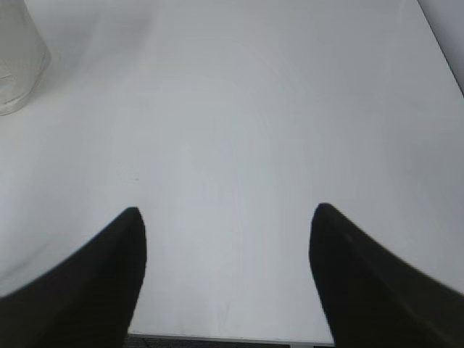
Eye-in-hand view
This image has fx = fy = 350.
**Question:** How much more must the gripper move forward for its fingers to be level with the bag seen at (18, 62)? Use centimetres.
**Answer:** 32.3 cm forward.

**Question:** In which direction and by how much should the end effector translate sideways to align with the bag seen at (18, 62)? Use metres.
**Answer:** Looks like 0.234 m to the left.

